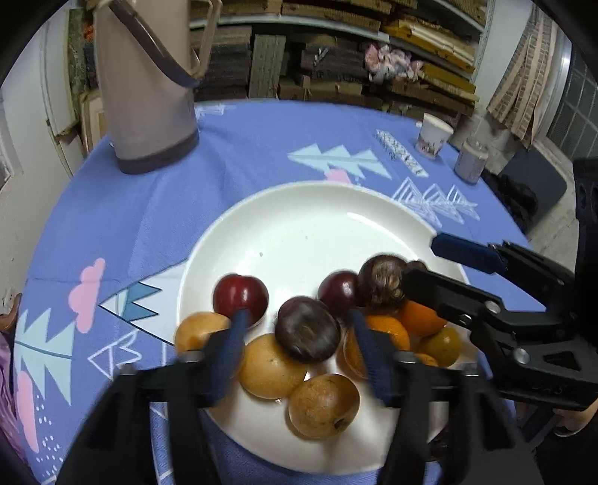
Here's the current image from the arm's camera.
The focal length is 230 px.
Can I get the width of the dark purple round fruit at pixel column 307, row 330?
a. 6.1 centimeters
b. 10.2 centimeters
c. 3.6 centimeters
c
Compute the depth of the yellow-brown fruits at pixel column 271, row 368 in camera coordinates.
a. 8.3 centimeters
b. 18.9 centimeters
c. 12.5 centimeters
c
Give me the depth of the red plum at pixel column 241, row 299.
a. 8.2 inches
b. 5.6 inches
b
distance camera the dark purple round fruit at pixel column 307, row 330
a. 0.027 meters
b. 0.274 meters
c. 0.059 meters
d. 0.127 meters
d
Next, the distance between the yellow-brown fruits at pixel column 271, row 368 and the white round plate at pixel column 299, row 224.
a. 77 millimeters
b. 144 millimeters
b
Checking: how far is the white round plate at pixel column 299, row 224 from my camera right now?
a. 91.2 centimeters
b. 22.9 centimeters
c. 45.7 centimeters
b
